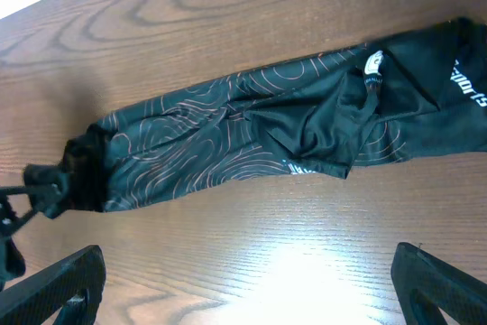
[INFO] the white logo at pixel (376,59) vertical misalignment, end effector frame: 4 cm up
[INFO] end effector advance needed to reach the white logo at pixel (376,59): 23 cm
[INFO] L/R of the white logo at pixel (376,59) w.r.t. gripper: right
